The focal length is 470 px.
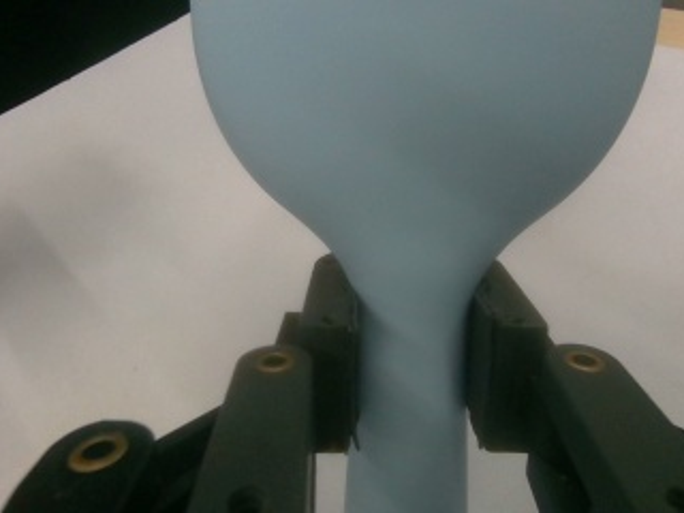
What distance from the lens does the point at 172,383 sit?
0.696 ft

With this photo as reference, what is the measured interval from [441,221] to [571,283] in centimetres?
15.3

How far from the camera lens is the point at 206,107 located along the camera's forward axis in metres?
0.368

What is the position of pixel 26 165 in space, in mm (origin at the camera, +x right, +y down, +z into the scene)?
(-241, -70, 364)

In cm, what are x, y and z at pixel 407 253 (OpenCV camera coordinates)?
(1.1, -0.1, 7.7)

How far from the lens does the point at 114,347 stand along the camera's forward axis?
23.2 cm

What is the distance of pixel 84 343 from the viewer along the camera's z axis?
23.8 cm

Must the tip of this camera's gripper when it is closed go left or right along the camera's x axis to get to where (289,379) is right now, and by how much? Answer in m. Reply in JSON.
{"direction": "left", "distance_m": 0.021}

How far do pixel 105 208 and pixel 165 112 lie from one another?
109mm

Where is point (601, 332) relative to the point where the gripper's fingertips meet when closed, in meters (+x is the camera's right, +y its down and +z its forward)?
(0.092, 0.024, 0.072)

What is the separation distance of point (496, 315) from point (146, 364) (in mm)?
194

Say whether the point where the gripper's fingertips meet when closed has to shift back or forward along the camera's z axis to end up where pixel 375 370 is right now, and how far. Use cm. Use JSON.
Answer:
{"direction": "back", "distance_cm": 3.0}

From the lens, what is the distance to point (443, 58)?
64 millimetres

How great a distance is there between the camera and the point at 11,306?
0.266m

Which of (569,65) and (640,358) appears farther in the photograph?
(640,358)

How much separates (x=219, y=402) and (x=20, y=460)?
0.289ft

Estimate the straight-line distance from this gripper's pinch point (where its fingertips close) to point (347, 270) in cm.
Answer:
3.1

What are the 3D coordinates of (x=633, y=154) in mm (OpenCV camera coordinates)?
(157, -55, 242)

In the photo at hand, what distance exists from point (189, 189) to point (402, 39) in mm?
263

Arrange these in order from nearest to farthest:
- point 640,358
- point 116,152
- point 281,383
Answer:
point 281,383
point 640,358
point 116,152

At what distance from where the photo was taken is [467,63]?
0.064m

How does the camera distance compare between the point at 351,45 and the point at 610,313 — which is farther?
the point at 610,313

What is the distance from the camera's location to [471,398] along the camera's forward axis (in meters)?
0.080

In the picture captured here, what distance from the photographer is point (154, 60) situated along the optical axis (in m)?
0.443

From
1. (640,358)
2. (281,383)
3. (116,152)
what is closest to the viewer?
(281,383)

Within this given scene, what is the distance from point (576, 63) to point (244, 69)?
48mm

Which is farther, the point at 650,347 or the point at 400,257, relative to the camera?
the point at 650,347
